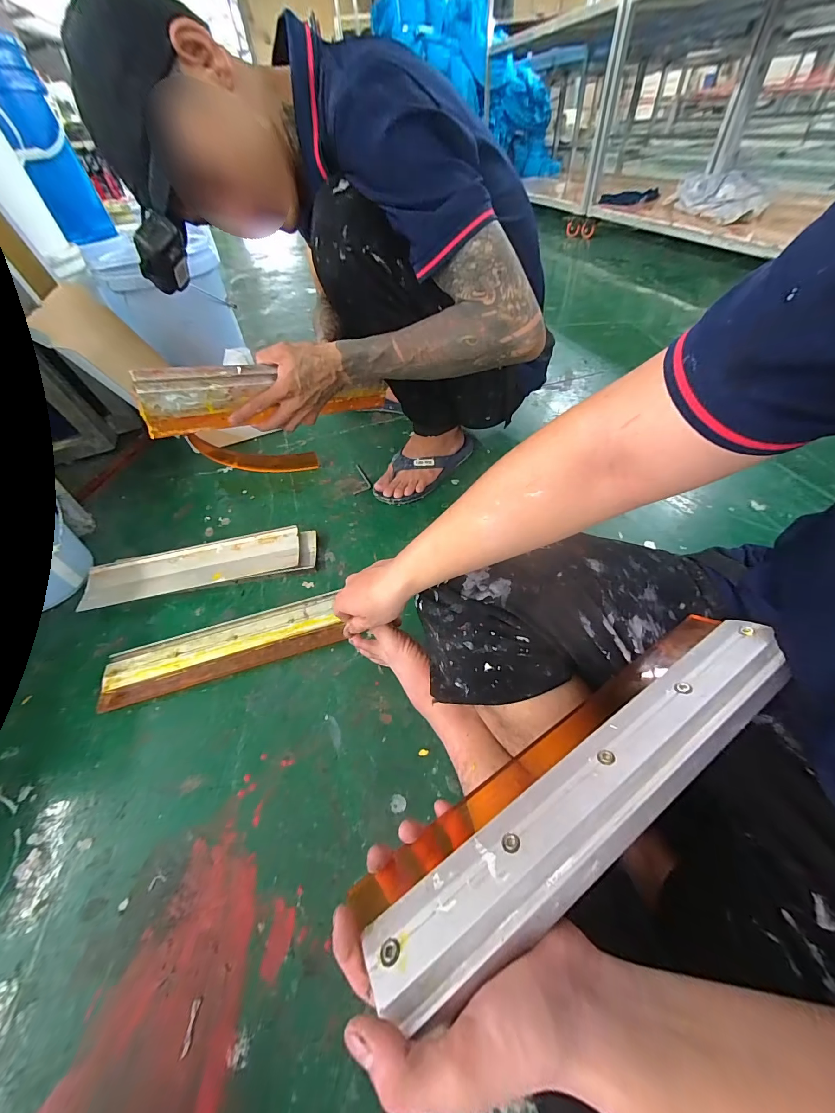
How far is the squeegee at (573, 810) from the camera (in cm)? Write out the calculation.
Edge pixels: (369, 981), (769, 628)
Actual size ≈ 40.7 cm
Size in pixels = √((769 - 369)² + (981 - 628)²) = 533 px
Focal length ≈ 370 px
Distance from the camera = focal length × actual size / size in pixels = 370 × 40.7 / 533 = 28.3 cm
